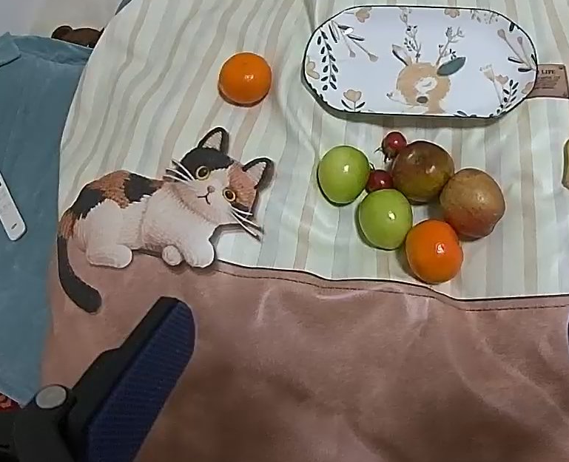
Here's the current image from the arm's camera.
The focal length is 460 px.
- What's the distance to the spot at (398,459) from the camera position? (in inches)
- 14.8 inches.
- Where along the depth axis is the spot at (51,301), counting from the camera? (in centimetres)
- 48.9 centimetres.
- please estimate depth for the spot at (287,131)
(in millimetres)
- 492 millimetres.
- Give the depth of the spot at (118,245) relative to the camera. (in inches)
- 18.7 inches.
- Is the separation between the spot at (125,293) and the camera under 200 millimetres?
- No.
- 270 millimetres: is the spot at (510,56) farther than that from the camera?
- Yes.
